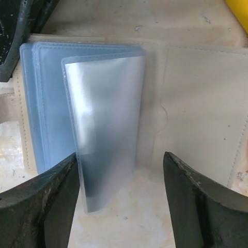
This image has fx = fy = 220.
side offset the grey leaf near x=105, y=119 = left by 1 cm
